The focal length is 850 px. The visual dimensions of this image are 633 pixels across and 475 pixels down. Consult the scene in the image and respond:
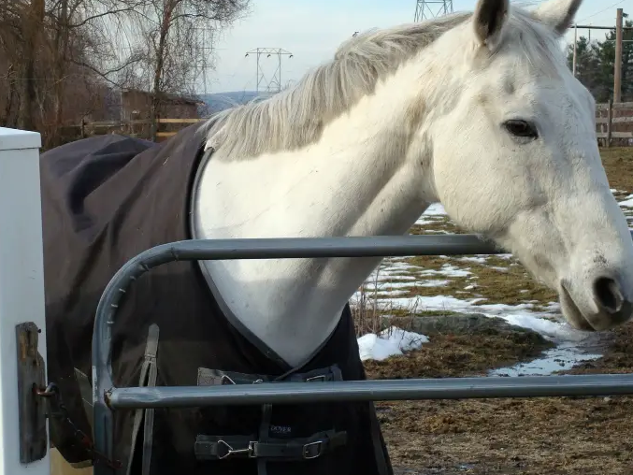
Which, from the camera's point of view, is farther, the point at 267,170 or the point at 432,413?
the point at 432,413

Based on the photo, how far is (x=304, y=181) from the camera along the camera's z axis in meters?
2.24

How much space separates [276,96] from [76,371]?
3.06 ft

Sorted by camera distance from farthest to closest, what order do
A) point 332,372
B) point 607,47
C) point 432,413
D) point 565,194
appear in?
point 607,47 > point 432,413 > point 332,372 > point 565,194

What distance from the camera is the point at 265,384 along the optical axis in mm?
1456

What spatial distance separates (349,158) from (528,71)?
50 centimetres

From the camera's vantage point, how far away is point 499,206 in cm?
197

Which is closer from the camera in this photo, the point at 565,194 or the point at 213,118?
the point at 565,194

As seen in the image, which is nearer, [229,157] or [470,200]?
[470,200]

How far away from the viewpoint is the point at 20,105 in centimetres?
1620

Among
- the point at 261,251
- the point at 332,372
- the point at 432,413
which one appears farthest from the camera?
the point at 432,413

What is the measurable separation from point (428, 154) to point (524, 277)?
17.7 ft

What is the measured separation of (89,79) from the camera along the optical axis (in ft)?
54.6

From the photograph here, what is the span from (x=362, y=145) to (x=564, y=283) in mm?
634

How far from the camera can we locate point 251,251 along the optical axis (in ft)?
4.92

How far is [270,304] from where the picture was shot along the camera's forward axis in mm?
2173

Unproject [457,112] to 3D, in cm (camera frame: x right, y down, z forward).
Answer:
(35, -31, 209)

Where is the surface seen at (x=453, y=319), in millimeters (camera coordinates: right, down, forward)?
(942, 564, 5878)

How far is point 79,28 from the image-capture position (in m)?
16.2

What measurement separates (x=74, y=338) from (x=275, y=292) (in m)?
0.58

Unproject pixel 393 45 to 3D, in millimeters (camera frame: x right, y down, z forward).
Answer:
(206, -518, 2288)

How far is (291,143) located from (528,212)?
693mm

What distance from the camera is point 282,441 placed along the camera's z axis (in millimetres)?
2117
